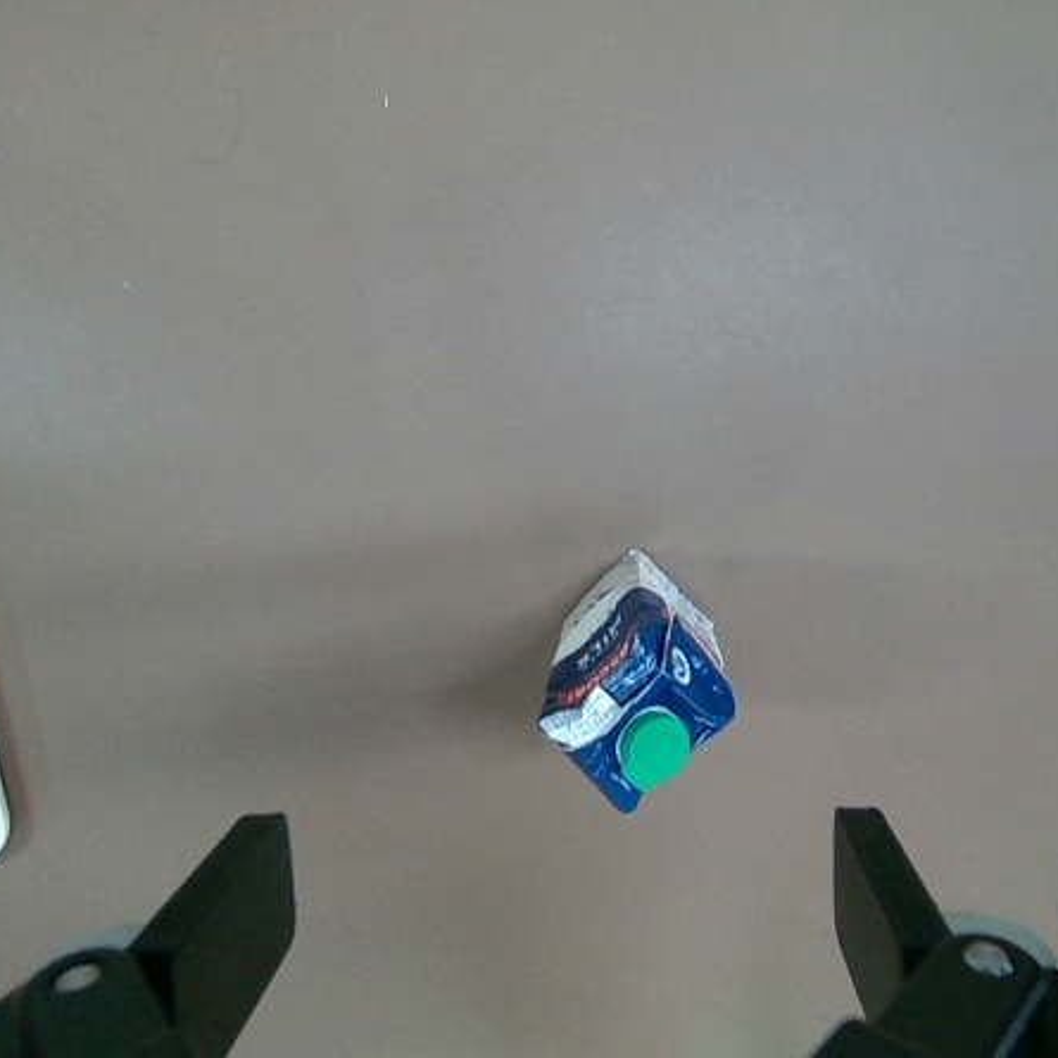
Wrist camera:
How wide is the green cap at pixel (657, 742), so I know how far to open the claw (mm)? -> approx. 34 mm
